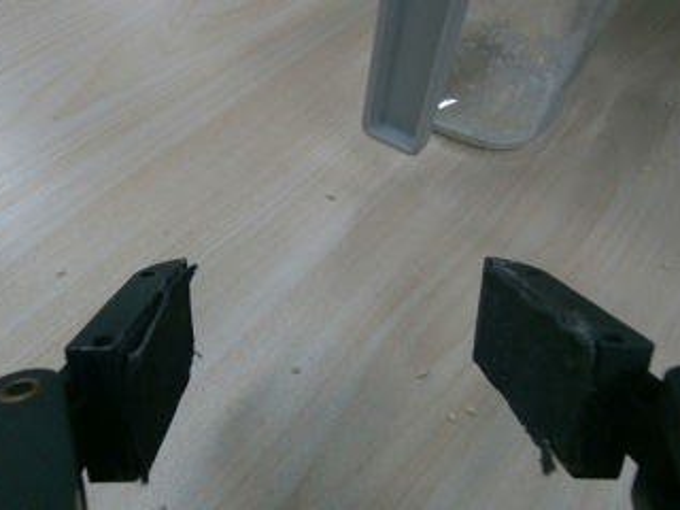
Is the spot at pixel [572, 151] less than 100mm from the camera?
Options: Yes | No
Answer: No
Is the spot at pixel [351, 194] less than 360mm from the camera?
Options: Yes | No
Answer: Yes
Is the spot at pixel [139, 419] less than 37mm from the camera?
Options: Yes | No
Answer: No
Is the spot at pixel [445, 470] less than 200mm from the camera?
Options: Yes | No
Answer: Yes
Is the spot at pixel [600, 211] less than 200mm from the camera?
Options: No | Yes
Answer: Yes
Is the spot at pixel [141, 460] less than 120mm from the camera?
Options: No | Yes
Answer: Yes
